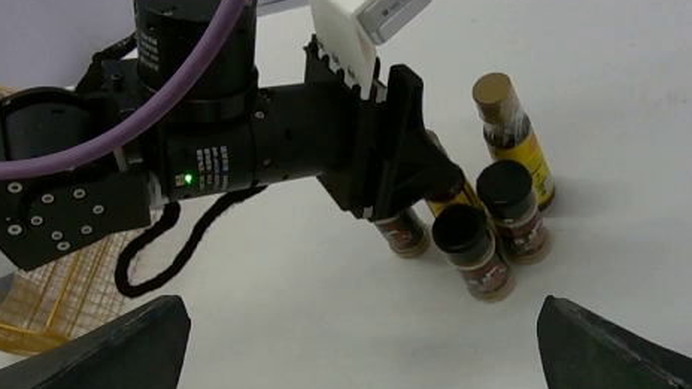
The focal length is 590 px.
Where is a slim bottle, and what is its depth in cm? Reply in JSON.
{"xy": [507, 128], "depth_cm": 42.9}
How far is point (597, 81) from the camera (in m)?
0.56
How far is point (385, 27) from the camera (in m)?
0.30
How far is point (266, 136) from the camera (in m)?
0.32
